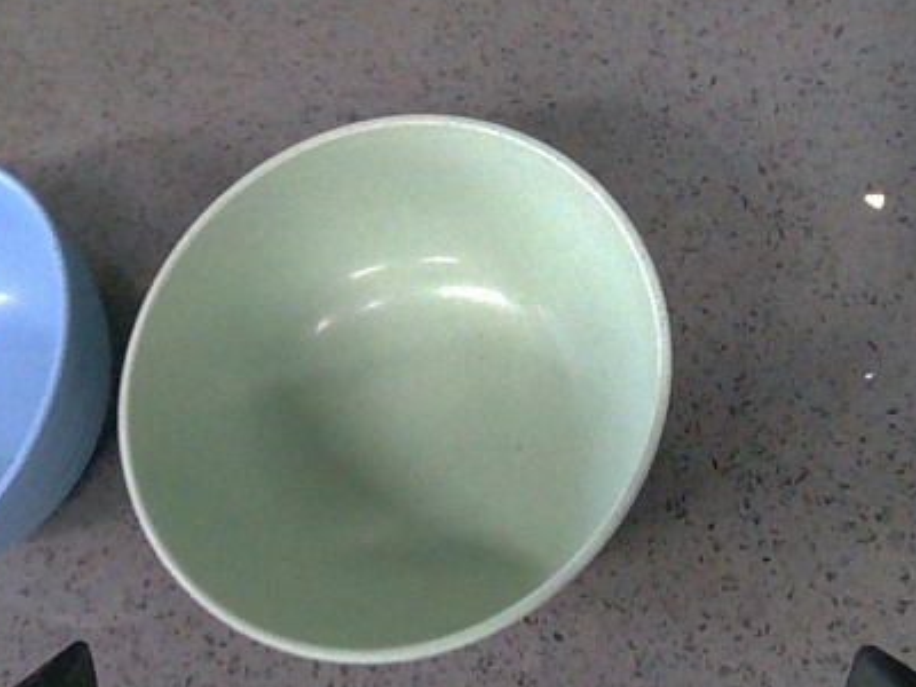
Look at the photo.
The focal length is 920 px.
- Planning a pinch grasp on the green bowl: how wide is it?
- 13.0 cm
- distance camera the green bowl
- 26.4 cm
